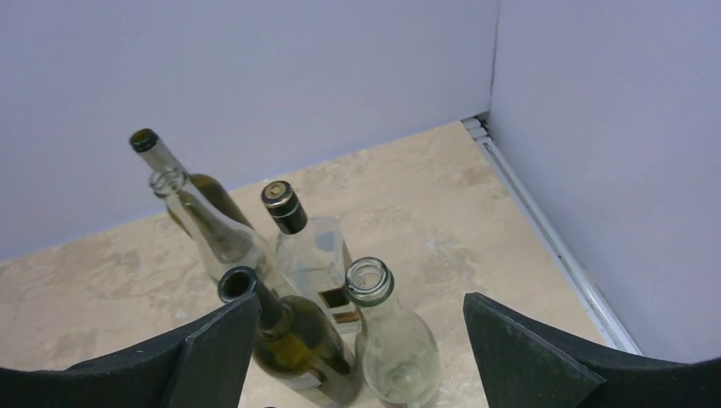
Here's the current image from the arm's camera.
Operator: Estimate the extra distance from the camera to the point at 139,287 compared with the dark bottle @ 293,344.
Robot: That's about 31.9 cm.
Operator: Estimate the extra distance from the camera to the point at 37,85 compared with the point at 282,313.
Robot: That's about 22.9 cm.
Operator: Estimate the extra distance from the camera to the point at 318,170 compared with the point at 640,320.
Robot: That's about 26.6 cm.
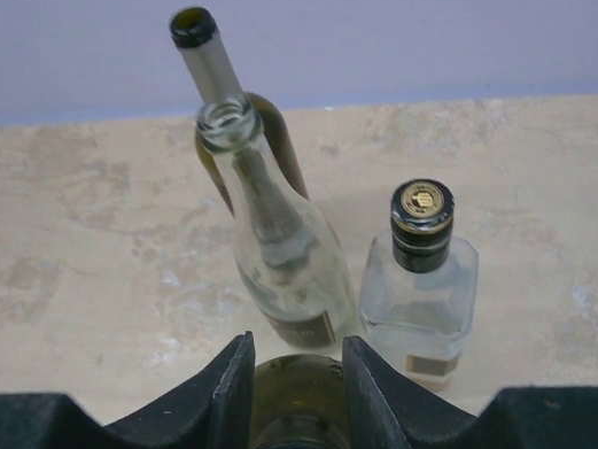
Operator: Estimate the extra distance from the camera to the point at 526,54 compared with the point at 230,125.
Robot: That's about 30.5 cm.
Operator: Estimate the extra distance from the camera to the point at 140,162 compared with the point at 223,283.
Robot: That's about 11.1 cm.
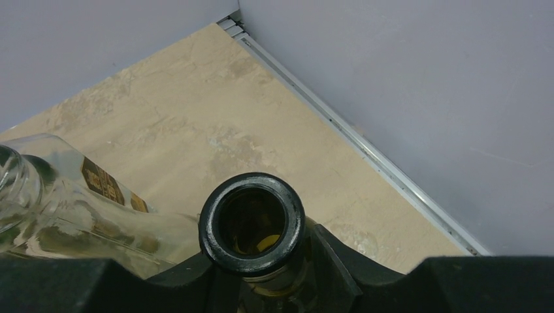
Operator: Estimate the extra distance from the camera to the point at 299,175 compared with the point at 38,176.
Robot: That's about 31.8 cm.
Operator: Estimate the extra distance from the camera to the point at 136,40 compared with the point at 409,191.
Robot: That's about 12.0 cm.
